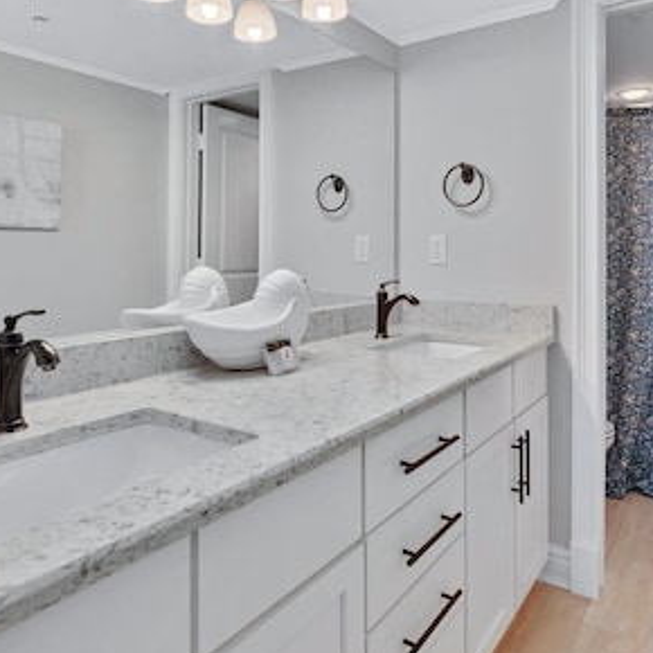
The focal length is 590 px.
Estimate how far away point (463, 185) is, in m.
2.358
